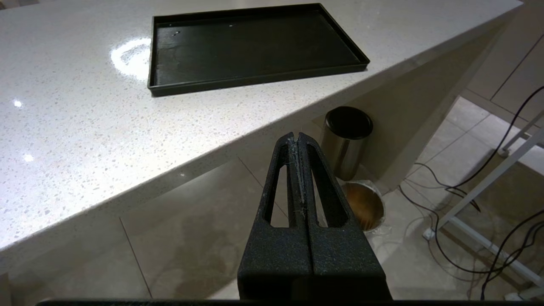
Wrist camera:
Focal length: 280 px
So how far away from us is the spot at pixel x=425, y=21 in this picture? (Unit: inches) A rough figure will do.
24 in
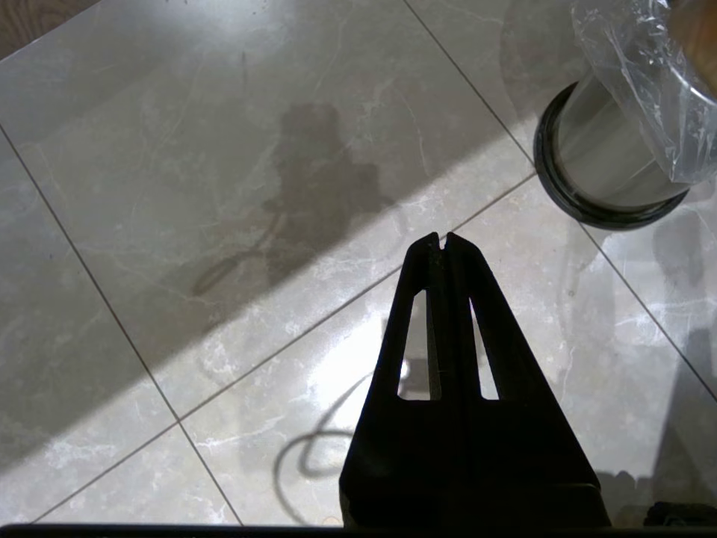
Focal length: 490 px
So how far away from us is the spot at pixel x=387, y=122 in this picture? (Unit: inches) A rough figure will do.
28 in
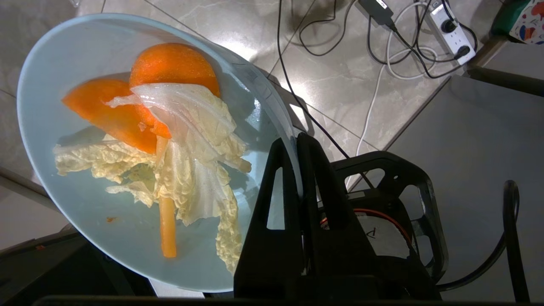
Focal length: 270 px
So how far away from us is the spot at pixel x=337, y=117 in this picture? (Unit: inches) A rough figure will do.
42 in
